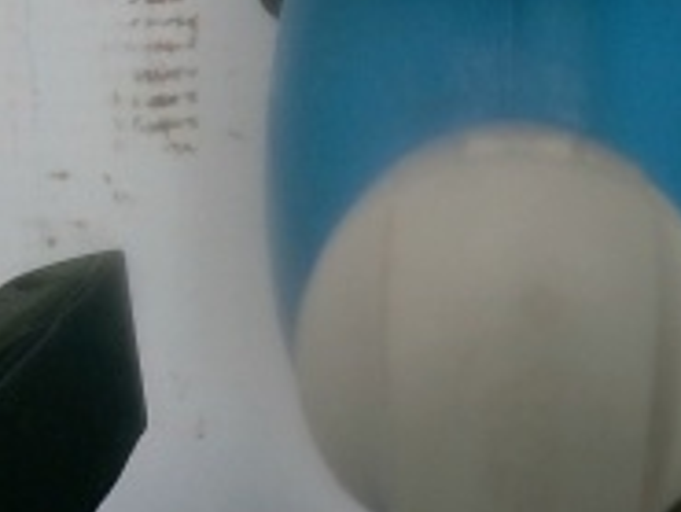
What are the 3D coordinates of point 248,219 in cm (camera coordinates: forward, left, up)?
(37.1, 4.1, 1.7)

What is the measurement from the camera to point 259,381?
384mm

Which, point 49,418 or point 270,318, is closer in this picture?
point 49,418

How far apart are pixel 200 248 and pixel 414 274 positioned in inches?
13.31

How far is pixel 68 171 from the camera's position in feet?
1.254

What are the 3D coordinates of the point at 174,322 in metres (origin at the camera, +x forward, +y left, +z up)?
(0.386, 0.077, -0.031)

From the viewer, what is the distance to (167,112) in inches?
14.53

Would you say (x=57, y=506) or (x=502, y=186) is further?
(x=57, y=506)

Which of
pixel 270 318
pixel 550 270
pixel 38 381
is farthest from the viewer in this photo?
pixel 270 318

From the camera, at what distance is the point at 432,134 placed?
5.6 centimetres

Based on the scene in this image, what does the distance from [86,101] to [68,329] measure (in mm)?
303

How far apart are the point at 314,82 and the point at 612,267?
33mm

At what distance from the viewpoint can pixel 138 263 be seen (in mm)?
384

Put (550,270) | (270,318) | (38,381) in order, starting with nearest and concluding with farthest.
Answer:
(550,270)
(38,381)
(270,318)

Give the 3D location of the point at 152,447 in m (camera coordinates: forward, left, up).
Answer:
(0.399, 0.090, -0.093)

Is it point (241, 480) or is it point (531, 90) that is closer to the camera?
point (531, 90)

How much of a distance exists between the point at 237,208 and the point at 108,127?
0.226ft

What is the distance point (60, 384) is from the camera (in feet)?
0.304

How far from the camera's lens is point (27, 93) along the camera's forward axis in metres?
0.379

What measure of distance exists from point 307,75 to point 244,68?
301mm

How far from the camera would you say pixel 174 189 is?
375 mm

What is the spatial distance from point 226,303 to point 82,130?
102 millimetres

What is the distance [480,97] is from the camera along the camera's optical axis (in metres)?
0.056
